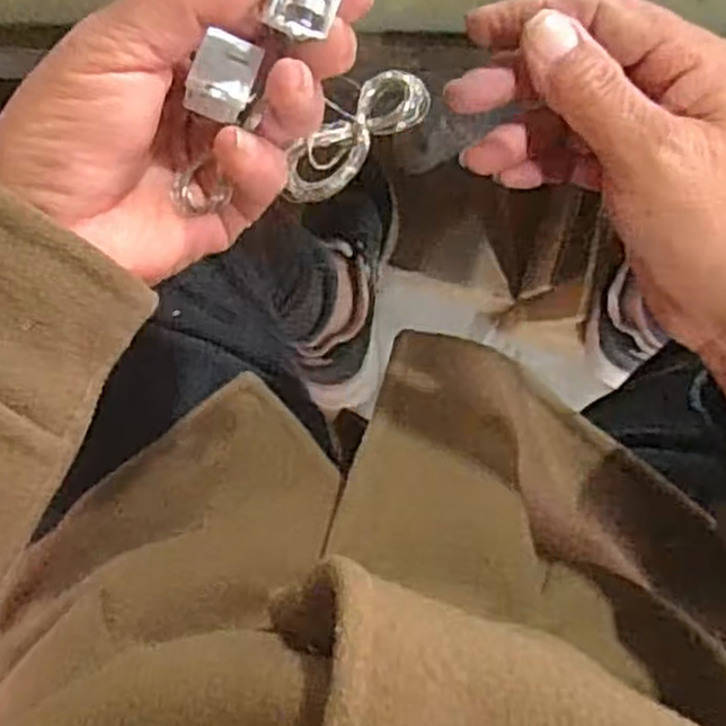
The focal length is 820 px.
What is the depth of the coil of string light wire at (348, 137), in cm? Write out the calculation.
Edge pixels: (283, 196), (420, 79)
Real size ≈ 5.9 cm
Size in the image = sqrt((420 - 283)^2 + (196 - 79)^2) = 180 px
Distance from the camera = focal length * real size / size in the image = 820 * 5.9 / 180 = 26.9 cm
